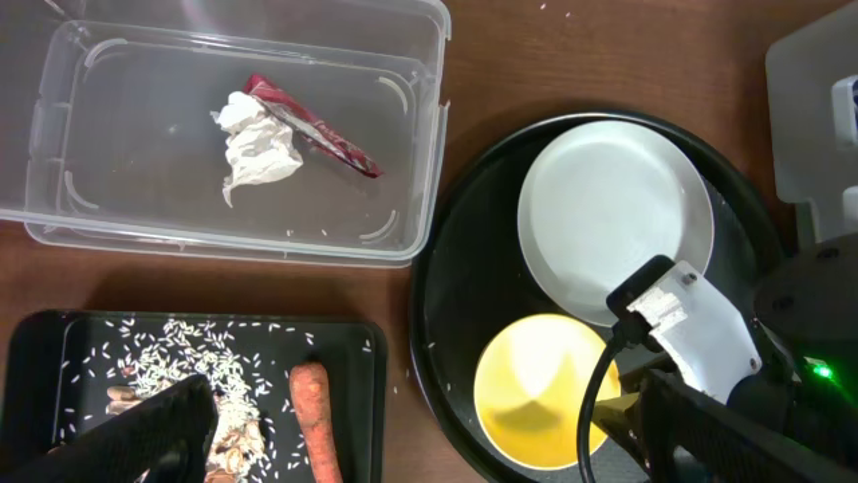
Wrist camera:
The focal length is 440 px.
Input: would 10 cm of forward travel leave the gripper short of the shallow black tray at <58, 336>
Write 1 for yes and 0 for no.
Output: 1
Input: would 55 cm of forward travel leave the gripper short of the red wrapper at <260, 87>
Write 1 for yes and 0 for no.
Output: 0
Input: would 20 cm of forward travel leave the gripper short of the round tray at <475, 289>
Write 1 for yes and 0 for no.
Output: 1
Input: How far up or down in the gripper frame must the TCP shift to be aligned with the red wrapper? (Unit: cm)
Output: It's 3 cm up.
Input: How far apart sideways are the gripper tips and the shallow black tray at <58, 336>, and in what direction? (Unit: cm)
Output: Looks like 29 cm left.
Input: sideways move needed to align with the red wrapper? (Unit: cm)
Output: Something like 14 cm left.
Input: Do you need to move left to be aligned with the round tray at <475, 289>? Write 1 for yes and 0 for no.
Output: 0
